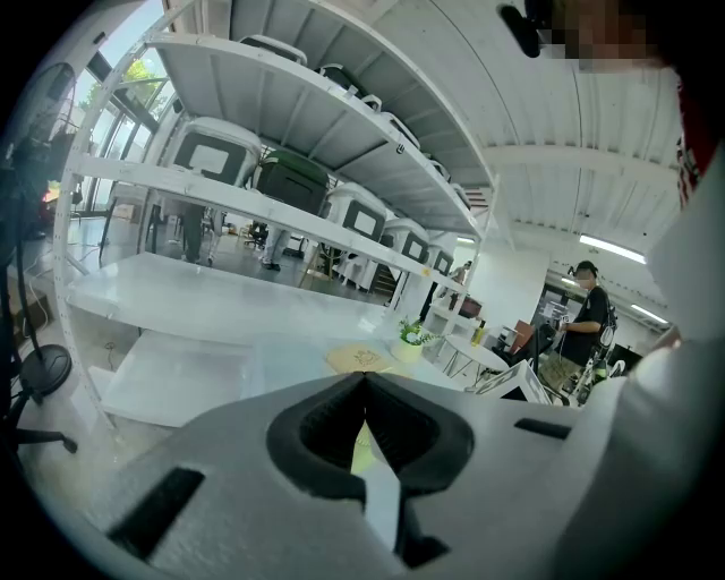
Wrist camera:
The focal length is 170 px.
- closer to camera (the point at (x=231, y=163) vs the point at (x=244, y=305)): The point at (x=231, y=163)
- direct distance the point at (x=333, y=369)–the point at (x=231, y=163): 0.729 meters
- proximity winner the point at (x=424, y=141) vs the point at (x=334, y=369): The point at (x=334, y=369)
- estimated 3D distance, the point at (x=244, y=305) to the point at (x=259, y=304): 0.074 meters
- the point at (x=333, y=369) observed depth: 0.446 meters
